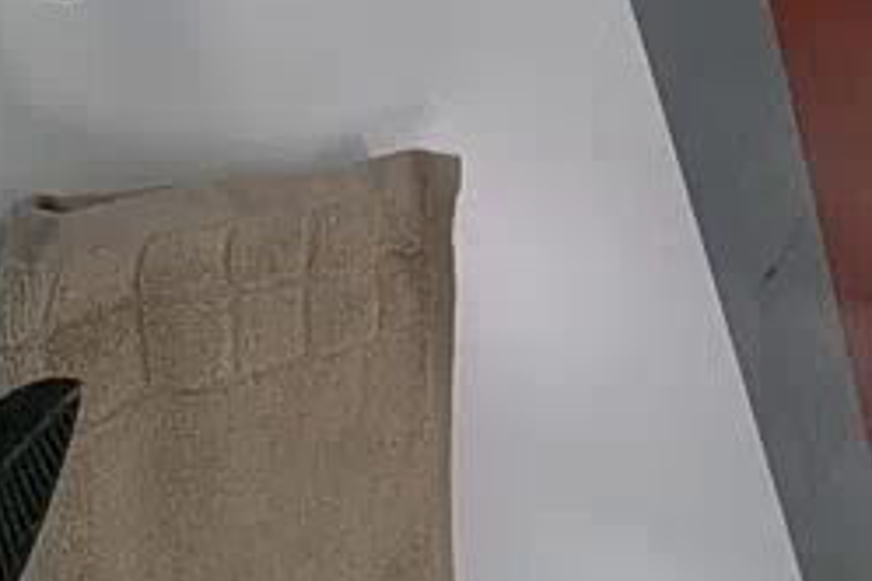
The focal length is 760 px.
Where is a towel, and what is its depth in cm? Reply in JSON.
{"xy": [239, 302], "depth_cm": 25.4}
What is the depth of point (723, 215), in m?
1.946
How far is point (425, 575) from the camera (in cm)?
31.1
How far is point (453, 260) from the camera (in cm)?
29.9
